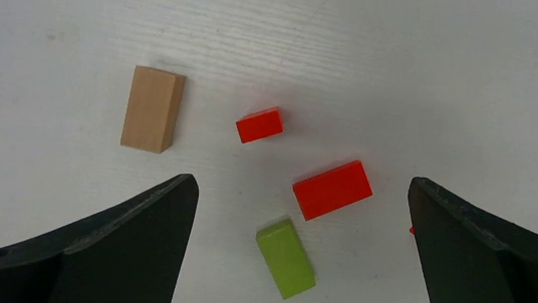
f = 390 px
Given that the plain tan wooden block @ x=157, y=88 won't move, must the lime green block @ x=279, y=244 go left or right to reach it?

Left

Toward the red block @ x=342, y=186: must the plain tan wooden block @ x=157, y=88 shift left or right in the frame?

Right

Is the lime green block @ x=279, y=244 over 1.4cm wide? Answer yes or no.

Yes

Is the red block @ x=342, y=186 more than 1.1cm in width? Answer yes or no.

Yes

To get to the lime green block @ x=279, y=244, does the red block @ x=342, y=186 need to travel up or down in the frame?

Down

To reach the plain tan wooden block @ x=157, y=88, which vertical direction in the picture must the red block @ x=342, y=186 travel?

Up

